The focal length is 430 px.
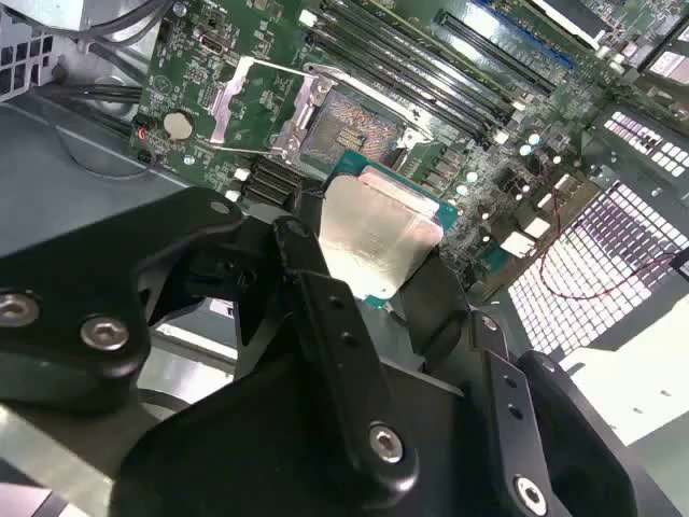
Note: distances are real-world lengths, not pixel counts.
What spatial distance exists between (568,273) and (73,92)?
0.369 metres

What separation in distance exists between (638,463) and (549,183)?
0.269 m

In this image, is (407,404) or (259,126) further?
(259,126)

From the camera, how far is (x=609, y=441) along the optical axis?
0.298 ft

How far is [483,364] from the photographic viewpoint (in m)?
0.095

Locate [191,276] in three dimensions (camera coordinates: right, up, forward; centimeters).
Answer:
(-3.5, -0.5, 9.9)

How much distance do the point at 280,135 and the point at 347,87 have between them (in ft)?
0.192

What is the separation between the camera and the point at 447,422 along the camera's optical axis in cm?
8.2

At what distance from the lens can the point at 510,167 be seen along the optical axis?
321 mm

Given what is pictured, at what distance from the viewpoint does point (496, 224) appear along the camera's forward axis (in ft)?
1.134

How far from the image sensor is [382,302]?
16.3 centimetres

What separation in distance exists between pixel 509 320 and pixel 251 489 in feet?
0.997

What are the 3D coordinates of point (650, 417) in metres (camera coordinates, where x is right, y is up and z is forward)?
(0.394, -0.206, 0.540)

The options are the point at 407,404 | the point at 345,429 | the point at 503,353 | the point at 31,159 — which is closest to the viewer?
the point at 345,429

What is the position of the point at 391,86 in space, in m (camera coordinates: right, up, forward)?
(0.033, 0.114, 0.287)

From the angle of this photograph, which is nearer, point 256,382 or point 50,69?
point 256,382

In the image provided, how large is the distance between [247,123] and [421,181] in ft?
0.447

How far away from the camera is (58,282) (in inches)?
2.47

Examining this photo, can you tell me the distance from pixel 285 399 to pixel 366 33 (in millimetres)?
259

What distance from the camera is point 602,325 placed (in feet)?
0.814

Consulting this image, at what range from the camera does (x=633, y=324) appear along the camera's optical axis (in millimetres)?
226

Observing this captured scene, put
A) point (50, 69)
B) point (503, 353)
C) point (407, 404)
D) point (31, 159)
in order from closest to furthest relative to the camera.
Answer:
point (407, 404)
point (503, 353)
point (31, 159)
point (50, 69)
